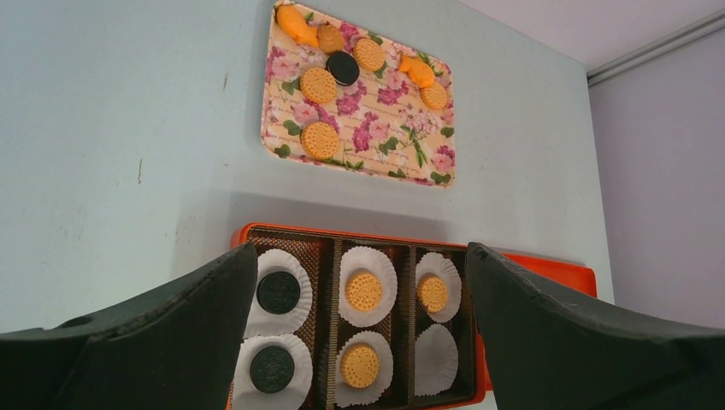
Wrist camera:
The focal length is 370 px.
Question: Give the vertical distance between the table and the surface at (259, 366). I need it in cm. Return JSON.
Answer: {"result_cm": 1.5}

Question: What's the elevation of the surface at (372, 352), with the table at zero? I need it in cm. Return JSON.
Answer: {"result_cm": 1.8}

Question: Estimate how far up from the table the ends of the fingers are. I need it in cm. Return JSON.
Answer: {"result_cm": 28.8}

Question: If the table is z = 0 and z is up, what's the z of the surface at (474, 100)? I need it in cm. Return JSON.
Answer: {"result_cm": 0.0}

